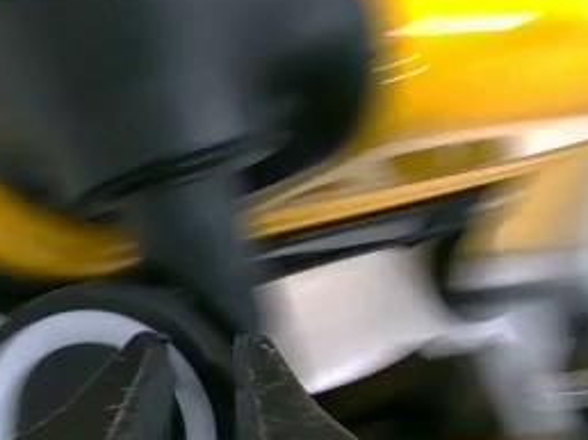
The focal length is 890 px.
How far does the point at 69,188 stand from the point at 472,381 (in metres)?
0.092

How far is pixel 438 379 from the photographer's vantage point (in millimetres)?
192

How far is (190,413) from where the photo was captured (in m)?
0.156

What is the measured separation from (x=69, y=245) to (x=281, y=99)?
60mm

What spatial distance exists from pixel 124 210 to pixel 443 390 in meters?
0.077

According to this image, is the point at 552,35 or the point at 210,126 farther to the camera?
the point at 552,35

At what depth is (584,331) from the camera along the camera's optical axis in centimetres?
15.6

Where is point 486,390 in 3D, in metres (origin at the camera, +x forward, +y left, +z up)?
(0.187, -0.040, -0.036)

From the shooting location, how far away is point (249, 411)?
0.349ft

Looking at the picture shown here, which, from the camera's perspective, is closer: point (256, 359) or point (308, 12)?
point (256, 359)

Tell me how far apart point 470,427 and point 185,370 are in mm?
65

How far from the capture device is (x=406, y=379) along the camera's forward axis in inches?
7.72

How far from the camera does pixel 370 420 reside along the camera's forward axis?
0.650ft

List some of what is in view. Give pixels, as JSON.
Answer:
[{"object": "black-and-white wheel", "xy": [71, 388]}]

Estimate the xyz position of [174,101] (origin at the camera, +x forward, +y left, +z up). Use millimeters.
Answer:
(159, 21, 21)

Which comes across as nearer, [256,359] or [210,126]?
[256,359]

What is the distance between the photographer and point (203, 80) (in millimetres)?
162

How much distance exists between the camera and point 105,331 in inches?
6.38
